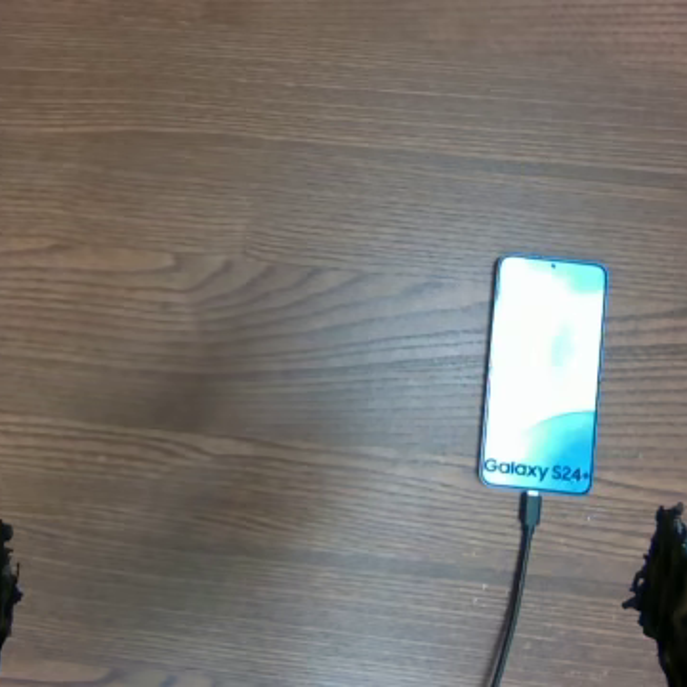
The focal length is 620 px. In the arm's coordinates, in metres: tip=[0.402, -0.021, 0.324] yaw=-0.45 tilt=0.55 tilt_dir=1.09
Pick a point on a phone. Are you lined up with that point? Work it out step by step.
Phone: at (550, 292)
Spot straight below the gripper: (299, 440)
Error right in the image: about 0.170 m
Error up in the image: about 0.100 m
Image right, in the arm's axes = (cos(yaw), sin(yaw)) = (cos(-0.45), sin(-0.45)) = (0.900, -0.435)
Image up, in the arm's axes = (-sin(yaw), cos(yaw)) = (0.435, 0.900)
Move = error right * image right + error up * image up = 0.170 * (0.900, -0.435) + 0.100 * (0.435, 0.900) = (0.197, 0.016) m
New position = tip + move = (0.402, -0.021) + (0.197, 0.016) = (0.599, -0.005) m
Length of the move = sqrt(0.197^2 + 0.016^2) = 0.198 m
Lined up (within 0.02 m)? 0.198 >= 0.02, so no
